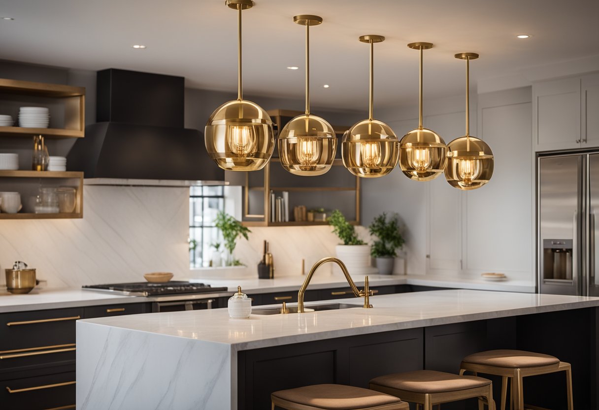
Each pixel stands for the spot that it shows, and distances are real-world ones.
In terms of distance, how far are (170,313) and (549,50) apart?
3.23 metres

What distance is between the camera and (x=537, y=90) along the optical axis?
580 cm

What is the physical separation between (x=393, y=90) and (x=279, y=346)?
153 inches

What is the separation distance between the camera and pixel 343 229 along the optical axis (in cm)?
729

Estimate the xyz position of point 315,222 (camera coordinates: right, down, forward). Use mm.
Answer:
(161, 176, 7168)

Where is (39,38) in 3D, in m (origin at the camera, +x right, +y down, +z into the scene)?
(-1.69, -1.08, 4.64)

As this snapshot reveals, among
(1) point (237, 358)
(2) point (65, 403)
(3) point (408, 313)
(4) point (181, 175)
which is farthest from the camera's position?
(4) point (181, 175)

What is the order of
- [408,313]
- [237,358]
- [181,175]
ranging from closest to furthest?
[237,358] → [408,313] → [181,175]

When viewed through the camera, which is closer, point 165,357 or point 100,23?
point 165,357

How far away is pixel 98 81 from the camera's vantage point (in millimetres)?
5746

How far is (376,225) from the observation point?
24.6 ft

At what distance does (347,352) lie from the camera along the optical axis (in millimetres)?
3504

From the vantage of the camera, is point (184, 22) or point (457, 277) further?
point (457, 277)

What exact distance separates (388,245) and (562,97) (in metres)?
2.56

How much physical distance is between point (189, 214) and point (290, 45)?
242 cm

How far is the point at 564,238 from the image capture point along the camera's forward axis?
5.54 m

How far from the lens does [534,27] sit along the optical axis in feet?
14.4

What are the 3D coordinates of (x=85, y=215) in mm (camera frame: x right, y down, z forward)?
(-1721, 85, 5754)

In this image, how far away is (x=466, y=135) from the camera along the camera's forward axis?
471 cm

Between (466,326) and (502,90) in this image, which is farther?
(502,90)

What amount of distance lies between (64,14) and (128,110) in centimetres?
164

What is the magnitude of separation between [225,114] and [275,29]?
1.19m

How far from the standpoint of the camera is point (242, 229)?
6.67m
